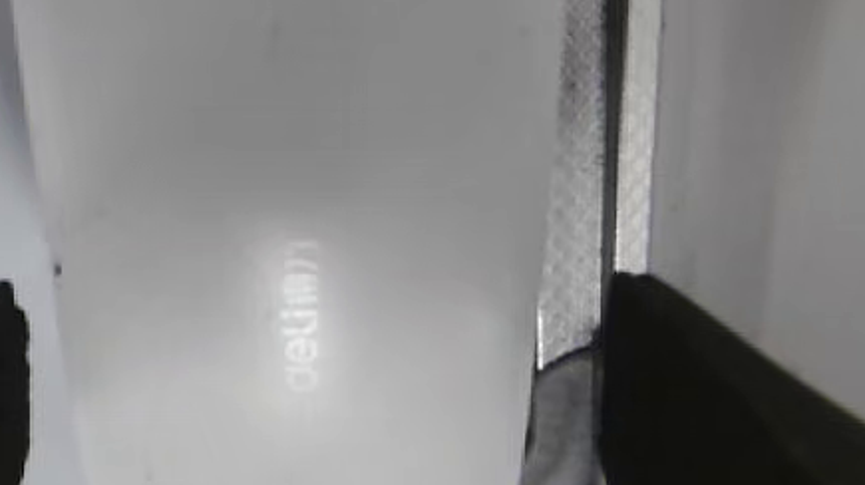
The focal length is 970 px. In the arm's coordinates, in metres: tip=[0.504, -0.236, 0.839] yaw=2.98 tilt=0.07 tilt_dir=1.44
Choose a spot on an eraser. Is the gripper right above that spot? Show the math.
Eraser: at (299, 181)
Going straight down, the gripper lands at: (310, 327)
Gap right in the image ~ -0.001 m
Gap up in the image ~ 0.021 m
Image right, in the arm's axes = (cos(yaw), sin(yaw)) = (cos(2.98), sin(2.98)) = (-0.987, 0.161)
Image up, in the arm's axes = (-sin(yaw), cos(yaw)) = (-0.161, -0.987)
Move = gap right * image right + gap up * image up = -0.001 * (-0.987, 0.161) + 0.021 * (-0.161, -0.987) = (-0.002, -0.021) m
New position = tip + move = (0.504, -0.236) + (-0.002, -0.021) = (0.502, -0.257) m
Length of the move = sqrt((-0.002)**2 + (-0.021)**2) = 0.021 m
Lined up (within 0.02 m)? 0.021 >= 0.02, so no
